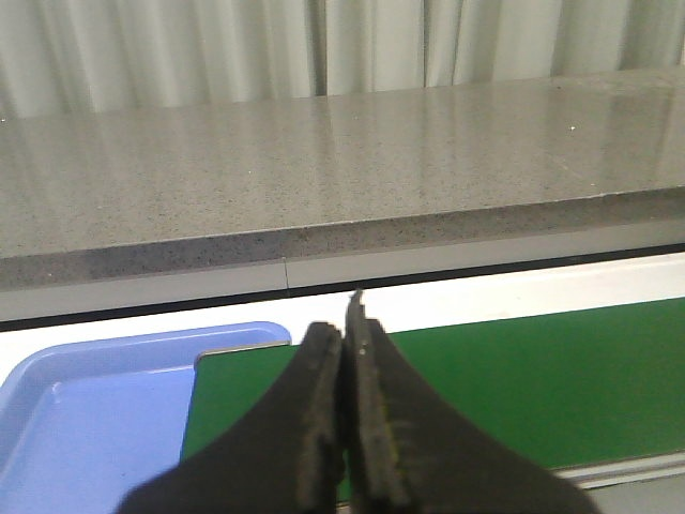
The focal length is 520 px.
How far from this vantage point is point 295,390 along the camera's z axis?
0.282ft

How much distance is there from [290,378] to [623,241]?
679 mm

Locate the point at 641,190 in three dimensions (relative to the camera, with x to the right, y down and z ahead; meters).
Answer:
(0.353, -0.051, 0.627)

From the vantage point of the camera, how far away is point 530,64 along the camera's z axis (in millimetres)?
1244

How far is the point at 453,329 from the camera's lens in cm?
45.5

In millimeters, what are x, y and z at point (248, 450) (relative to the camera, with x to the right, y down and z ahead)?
(-12, 28, 69)

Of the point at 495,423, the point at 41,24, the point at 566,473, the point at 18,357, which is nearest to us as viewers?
the point at 566,473

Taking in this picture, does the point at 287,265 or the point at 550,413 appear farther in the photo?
the point at 287,265

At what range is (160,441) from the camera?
0.45 meters

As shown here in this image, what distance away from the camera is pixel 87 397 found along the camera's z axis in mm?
501

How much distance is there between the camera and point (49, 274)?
1.912ft

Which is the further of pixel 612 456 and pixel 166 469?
pixel 166 469

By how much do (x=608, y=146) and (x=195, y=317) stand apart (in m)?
0.62

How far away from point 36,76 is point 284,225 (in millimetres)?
828

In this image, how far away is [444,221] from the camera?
0.62m

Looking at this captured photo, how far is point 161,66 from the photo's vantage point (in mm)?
1144

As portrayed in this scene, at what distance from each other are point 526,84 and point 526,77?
111 mm

